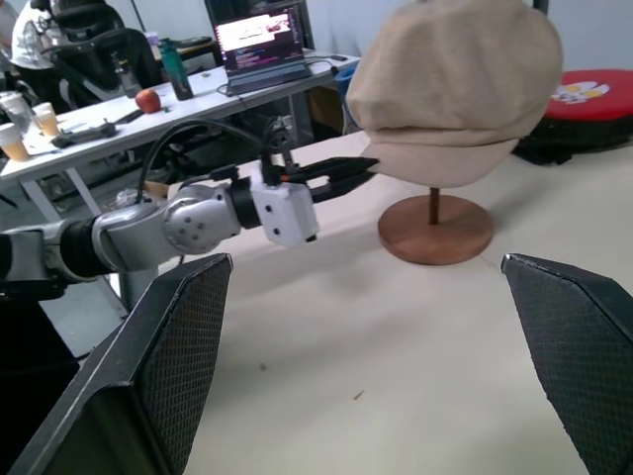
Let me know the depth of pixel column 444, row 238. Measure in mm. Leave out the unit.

460

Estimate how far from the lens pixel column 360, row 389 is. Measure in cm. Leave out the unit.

33.0

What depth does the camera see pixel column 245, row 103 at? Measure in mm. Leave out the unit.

1335

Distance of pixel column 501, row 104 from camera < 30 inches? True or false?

True

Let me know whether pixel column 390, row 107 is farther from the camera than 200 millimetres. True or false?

True

